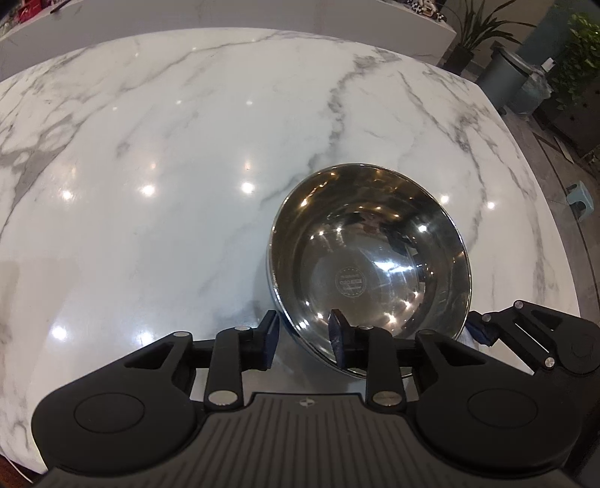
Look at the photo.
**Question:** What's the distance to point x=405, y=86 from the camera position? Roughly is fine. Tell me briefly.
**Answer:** The camera is 33 centimeters from point x=405, y=86.

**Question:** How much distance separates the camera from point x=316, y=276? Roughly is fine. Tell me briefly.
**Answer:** Roughly 18 centimeters.

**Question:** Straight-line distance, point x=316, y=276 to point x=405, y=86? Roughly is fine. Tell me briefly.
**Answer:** I'd say 33 centimeters.

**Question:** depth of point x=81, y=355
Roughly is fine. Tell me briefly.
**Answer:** Its depth is about 14 centimeters.

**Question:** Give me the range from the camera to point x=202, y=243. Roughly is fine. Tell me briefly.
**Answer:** Around 19 centimeters.

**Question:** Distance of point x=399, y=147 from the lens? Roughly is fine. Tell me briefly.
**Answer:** Somewhere near 27 centimeters.

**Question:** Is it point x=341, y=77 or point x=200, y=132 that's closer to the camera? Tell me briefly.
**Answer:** point x=200, y=132

